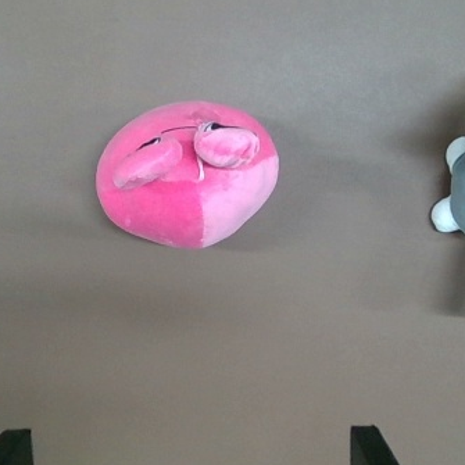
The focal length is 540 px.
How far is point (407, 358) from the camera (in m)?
0.67
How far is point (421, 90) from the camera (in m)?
0.61
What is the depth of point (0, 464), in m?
0.13
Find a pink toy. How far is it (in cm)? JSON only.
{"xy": [183, 175], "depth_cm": 47.8}
